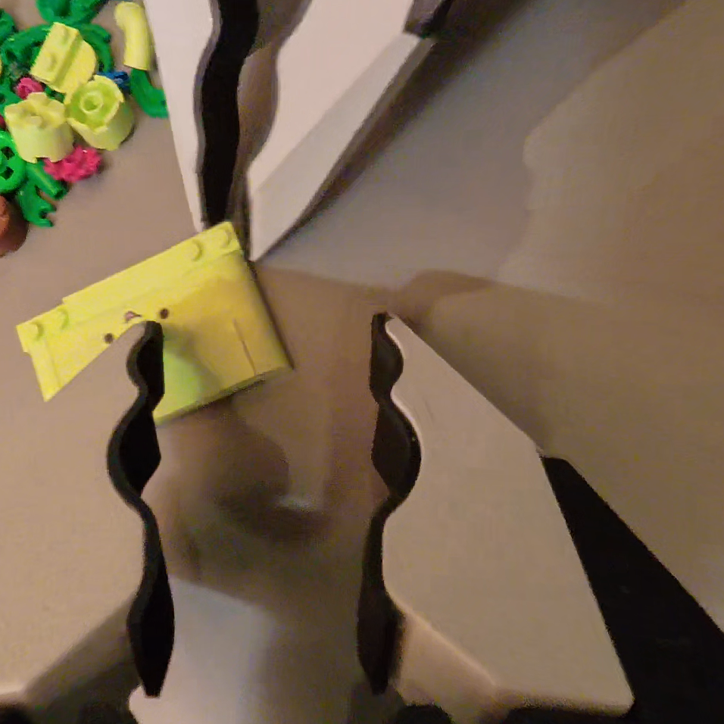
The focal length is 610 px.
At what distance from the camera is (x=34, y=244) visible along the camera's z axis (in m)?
0.164

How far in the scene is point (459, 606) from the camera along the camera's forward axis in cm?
7.3

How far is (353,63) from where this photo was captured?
118 millimetres

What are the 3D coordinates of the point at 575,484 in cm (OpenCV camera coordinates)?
(3.0, 1.9, 9.5)

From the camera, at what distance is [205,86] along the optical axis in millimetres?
132

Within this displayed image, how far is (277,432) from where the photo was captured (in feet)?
0.497

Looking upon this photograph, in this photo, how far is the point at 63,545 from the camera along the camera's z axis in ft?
0.238

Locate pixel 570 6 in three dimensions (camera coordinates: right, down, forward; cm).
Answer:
(5.0, -8.9, 17.2)

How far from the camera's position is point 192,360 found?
5.74 inches

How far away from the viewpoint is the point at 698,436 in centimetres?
14.9

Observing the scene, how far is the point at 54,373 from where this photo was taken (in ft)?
0.483

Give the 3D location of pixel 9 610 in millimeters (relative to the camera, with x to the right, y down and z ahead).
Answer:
(-41, 29, 63)
